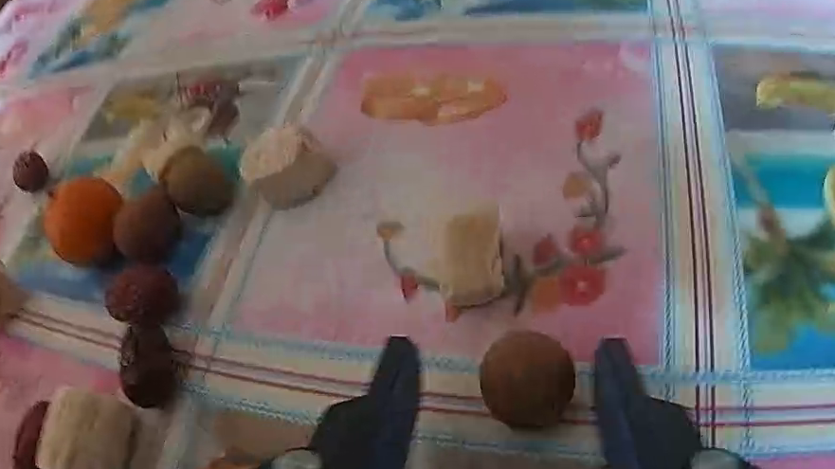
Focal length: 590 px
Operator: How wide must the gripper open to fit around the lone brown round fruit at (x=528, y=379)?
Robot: 2.2 cm.
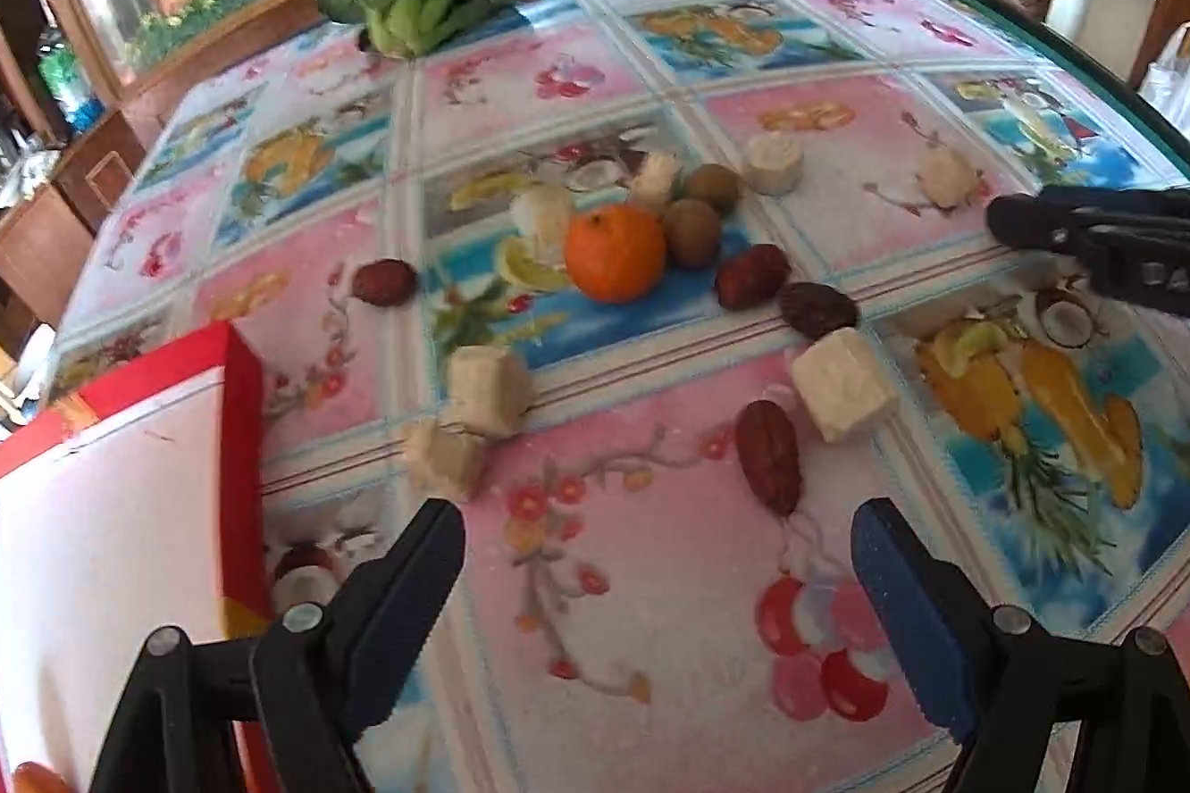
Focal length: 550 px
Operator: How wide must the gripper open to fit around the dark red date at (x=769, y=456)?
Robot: 1.6 cm.
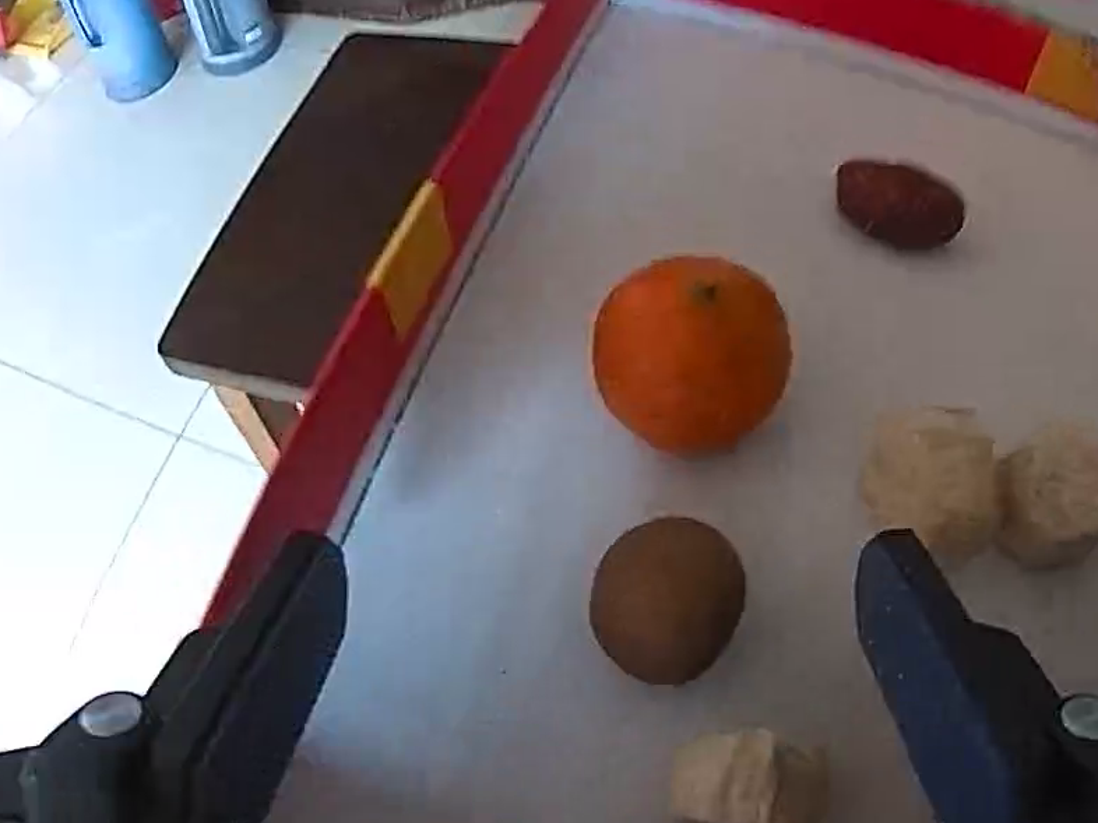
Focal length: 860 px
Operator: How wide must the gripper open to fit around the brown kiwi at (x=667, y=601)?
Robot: 2.3 cm.
